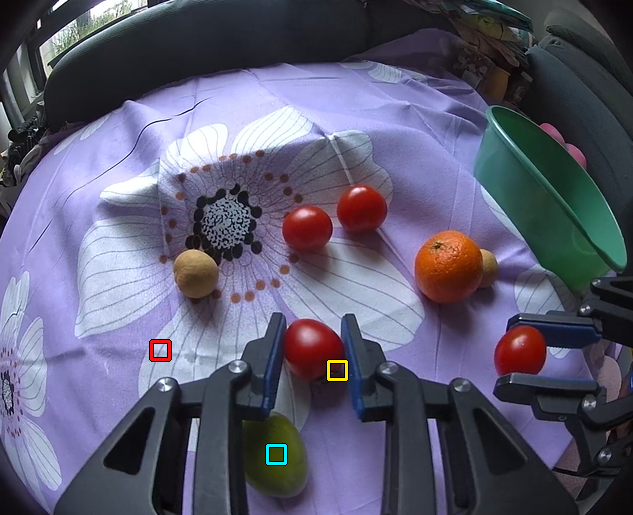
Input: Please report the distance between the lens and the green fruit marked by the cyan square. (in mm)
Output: Around 72 mm
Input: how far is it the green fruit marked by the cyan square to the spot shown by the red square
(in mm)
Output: Around 78 mm
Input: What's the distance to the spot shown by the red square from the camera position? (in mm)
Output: Around 102 mm
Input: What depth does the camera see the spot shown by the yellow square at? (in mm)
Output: Around 102 mm
